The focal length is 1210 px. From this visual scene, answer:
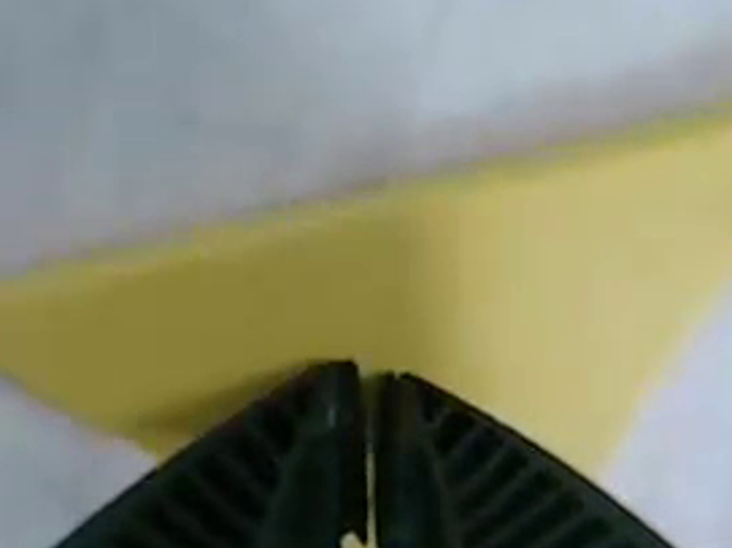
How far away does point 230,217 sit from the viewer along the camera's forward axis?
0.427 ft

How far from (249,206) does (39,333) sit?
25mm

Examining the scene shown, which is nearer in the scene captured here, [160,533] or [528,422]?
[160,533]

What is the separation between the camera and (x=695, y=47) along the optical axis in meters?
0.126

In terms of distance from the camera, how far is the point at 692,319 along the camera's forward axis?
131 mm

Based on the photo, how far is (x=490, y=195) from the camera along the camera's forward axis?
125 mm

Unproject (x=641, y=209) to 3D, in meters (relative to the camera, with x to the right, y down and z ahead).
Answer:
(0.029, -0.007, 0.126)

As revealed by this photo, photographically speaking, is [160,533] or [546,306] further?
[546,306]

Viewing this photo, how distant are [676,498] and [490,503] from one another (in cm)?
4.2

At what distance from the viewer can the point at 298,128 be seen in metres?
0.128

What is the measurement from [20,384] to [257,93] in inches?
1.57

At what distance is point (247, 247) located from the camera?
126mm

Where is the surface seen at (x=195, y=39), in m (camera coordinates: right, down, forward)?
(-0.017, -0.024, 0.126)

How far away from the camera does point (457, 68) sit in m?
0.127

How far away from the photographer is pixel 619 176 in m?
0.125

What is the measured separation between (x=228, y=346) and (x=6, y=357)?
0.023 meters

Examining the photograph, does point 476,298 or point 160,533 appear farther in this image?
point 476,298

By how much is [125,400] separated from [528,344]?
0.142ft

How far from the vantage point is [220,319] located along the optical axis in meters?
0.129

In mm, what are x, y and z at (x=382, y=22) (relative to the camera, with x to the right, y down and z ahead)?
(2, -26, 125)
